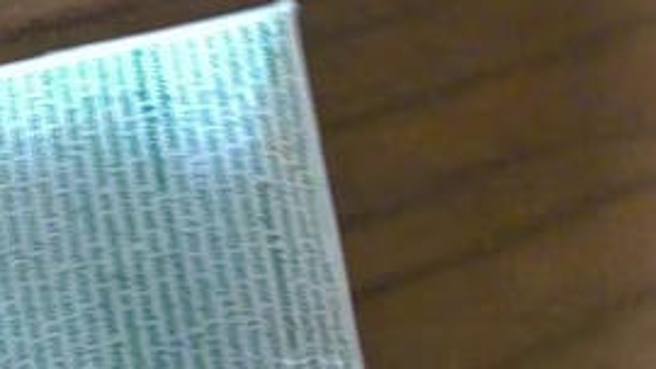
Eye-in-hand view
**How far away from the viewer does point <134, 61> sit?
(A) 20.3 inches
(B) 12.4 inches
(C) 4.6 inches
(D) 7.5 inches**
(C)

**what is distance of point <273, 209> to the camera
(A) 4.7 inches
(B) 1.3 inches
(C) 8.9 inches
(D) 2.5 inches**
(A)

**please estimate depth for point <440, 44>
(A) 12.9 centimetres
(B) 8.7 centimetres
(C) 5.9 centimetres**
(A)

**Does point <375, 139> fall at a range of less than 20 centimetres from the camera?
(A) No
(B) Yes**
(B)

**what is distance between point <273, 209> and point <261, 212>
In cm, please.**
0.2 centimetres.

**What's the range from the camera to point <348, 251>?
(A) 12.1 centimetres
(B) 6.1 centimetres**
(A)

